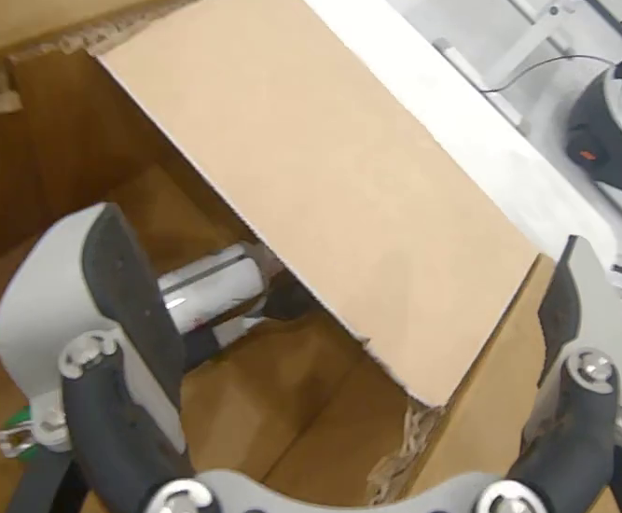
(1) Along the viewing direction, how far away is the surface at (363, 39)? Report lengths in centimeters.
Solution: 49.6
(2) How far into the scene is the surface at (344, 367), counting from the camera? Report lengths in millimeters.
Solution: 341
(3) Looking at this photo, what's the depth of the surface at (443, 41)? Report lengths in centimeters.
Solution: 162.4
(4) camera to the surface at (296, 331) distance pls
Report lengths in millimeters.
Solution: 338
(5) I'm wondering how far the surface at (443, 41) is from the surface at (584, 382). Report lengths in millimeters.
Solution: 1825
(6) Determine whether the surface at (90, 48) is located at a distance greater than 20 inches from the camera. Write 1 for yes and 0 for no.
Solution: 0
